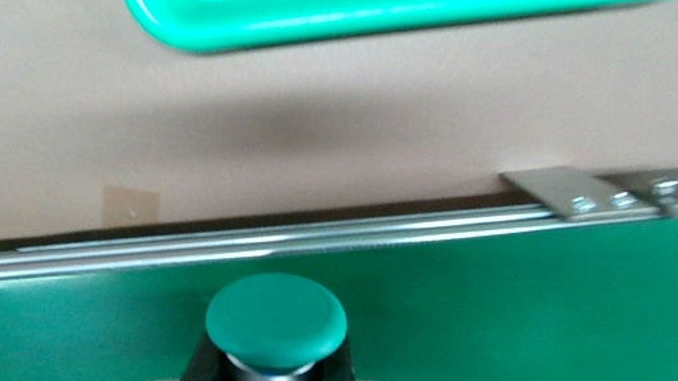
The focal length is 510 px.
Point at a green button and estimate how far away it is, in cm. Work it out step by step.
Pixel: (274, 320)
Edge pixels: (205, 322), (346, 322)
Apparent size = 346 - 205 = 141 px
Physical size ≈ 3.8 cm
Depth = focal length * physical size / apparent size = 510 * 3.8 / 141 = 13.7 cm
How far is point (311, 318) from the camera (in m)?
0.139
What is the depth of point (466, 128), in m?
0.248
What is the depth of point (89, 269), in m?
0.195
